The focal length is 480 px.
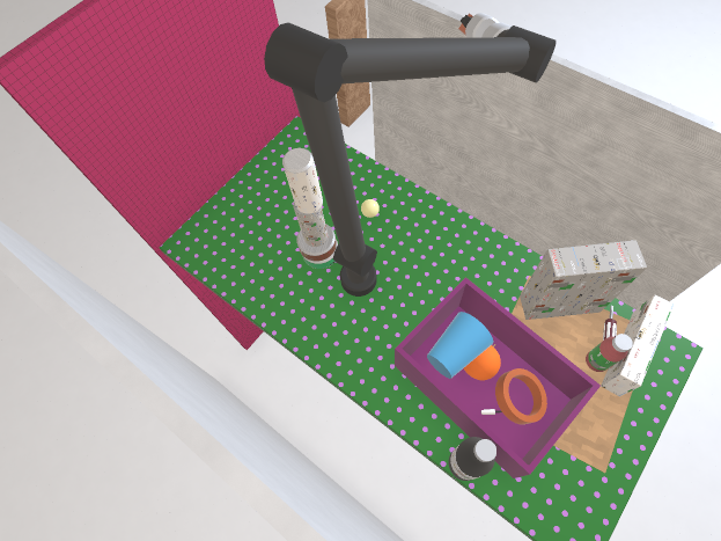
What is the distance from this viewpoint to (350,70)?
529mm

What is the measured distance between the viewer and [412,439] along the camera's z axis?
92.6 cm

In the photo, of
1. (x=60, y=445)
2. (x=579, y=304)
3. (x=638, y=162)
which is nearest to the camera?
(x=579, y=304)

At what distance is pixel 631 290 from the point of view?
1.534 meters

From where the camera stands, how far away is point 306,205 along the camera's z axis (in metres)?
0.894

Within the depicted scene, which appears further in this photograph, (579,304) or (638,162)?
(638,162)

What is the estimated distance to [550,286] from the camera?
34.02 inches

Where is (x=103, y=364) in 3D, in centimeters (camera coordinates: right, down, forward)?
(-25.2, 9.2, 47.4)

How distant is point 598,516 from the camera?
2.792 feet

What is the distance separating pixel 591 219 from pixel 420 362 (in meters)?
0.772

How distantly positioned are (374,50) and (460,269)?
0.627m

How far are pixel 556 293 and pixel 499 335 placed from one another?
14.8cm

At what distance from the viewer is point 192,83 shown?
38.21 inches

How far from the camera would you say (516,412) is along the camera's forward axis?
88.0 cm

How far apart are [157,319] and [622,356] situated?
66.23 inches

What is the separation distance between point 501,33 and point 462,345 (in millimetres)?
520

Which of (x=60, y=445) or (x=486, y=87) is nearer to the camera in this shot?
(x=486, y=87)

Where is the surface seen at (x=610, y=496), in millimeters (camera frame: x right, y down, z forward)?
(448, 404, 863)

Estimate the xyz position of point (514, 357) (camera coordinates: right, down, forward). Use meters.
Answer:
(0.313, 0.177, 0.981)

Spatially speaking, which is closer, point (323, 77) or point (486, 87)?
point (323, 77)

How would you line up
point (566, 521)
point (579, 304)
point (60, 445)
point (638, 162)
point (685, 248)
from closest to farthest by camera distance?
point (566, 521) < point (579, 304) < point (638, 162) < point (685, 248) < point (60, 445)

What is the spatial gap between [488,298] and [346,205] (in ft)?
1.140

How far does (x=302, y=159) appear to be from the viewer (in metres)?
0.813
